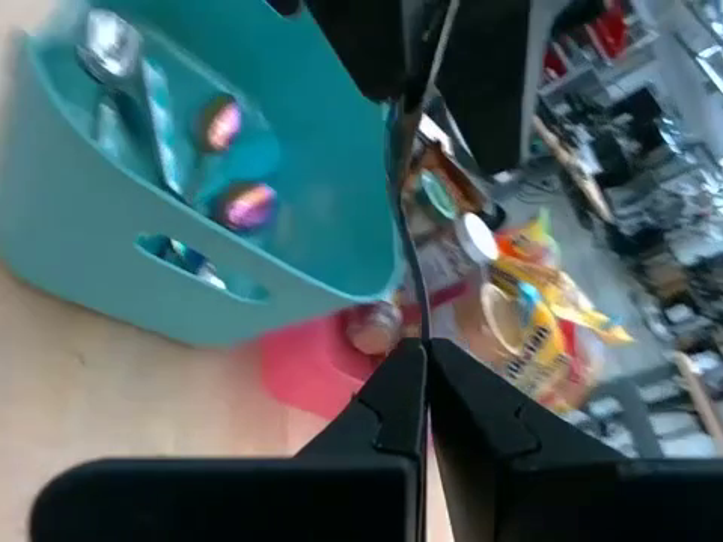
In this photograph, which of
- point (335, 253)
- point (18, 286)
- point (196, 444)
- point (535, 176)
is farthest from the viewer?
point (535, 176)

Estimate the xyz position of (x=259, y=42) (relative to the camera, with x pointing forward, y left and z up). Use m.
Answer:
(0.362, 0.075, 0.170)

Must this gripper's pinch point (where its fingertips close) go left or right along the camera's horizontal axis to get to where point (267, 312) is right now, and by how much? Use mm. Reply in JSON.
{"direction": "left", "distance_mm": 61}

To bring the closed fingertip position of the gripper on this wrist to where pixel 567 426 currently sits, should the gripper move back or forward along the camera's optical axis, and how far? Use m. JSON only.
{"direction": "back", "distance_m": 0.044}

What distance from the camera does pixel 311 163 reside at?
0.365 metres

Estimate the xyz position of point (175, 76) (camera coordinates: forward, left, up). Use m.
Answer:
(0.364, 0.138, 0.145)

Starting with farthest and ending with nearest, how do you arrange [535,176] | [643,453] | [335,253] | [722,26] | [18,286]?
[722,26], [535,176], [643,453], [335,253], [18,286]

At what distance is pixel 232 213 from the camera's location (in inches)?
13.04

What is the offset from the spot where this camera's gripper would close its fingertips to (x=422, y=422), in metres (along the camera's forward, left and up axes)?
(-0.041, 0.005, -0.002)

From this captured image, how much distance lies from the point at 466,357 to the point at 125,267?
0.174 meters

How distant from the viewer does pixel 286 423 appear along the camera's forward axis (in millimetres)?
316

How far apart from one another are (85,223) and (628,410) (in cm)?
265.4

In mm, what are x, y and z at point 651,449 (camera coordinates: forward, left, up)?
(2197, -1349, -830)

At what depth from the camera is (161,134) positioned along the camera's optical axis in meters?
0.332

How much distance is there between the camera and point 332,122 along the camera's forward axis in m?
0.359

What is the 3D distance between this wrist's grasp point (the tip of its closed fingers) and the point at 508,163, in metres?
0.068

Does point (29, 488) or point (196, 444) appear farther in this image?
point (196, 444)

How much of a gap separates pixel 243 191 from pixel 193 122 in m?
0.072

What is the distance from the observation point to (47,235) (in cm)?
20.5

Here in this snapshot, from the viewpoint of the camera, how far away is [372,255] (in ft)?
0.926

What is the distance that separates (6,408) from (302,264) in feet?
0.569

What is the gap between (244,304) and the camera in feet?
0.779

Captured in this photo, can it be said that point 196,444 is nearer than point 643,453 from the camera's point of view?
Yes

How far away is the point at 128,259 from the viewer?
0.210 m

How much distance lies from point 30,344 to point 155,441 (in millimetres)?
75

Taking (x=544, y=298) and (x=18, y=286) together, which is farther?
(x=544, y=298)

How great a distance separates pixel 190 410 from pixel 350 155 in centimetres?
19.1
